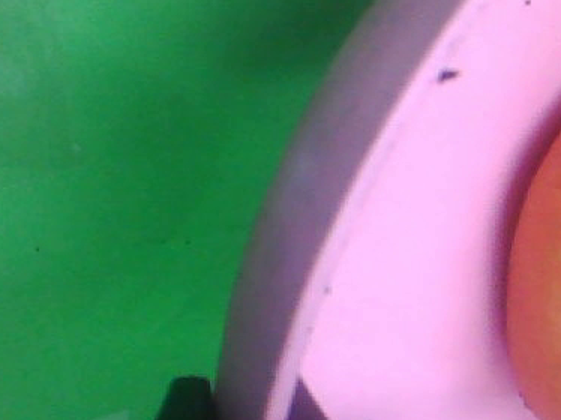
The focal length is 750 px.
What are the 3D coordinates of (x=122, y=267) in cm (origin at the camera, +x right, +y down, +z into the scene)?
(-4.8, 1.8, 22.5)

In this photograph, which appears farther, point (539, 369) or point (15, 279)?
point (15, 279)

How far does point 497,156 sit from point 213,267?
12.7cm

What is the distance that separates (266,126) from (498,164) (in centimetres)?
11.2

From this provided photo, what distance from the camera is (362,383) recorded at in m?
0.13

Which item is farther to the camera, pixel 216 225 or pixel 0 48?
pixel 216 225

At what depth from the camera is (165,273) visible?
0.24m

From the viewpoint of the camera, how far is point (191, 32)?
0.707ft

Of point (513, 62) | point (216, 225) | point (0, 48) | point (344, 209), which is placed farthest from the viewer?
point (216, 225)

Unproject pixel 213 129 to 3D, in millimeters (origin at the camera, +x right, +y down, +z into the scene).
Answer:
(-21, -25, 232)

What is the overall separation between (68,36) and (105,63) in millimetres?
13

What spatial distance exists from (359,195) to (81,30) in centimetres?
13.3

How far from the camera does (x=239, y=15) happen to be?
0.22 metres

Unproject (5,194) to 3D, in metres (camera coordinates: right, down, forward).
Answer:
(-0.073, -0.004, 0.195)

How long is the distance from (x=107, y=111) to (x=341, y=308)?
0.362 feet

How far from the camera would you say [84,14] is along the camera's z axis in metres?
0.19

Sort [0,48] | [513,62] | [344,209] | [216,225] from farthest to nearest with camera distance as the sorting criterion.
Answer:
[216,225] → [0,48] → [513,62] → [344,209]

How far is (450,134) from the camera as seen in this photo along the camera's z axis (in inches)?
5.10

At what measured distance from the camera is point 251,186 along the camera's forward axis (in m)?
0.25

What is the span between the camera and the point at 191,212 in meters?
0.24

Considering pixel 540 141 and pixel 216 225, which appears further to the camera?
pixel 216 225

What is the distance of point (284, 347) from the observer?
0.285 ft

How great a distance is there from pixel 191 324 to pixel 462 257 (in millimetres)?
125
